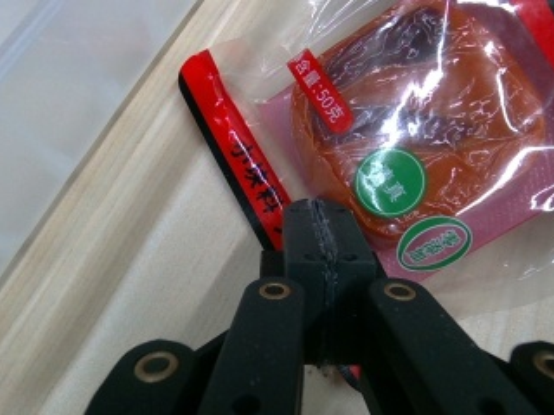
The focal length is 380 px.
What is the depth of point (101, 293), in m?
0.110
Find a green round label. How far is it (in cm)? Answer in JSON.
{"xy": [392, 172], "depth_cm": 8.3}
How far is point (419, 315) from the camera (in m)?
0.062
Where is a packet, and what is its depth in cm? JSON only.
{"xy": [444, 113], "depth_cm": 8.2}
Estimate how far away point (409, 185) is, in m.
0.082
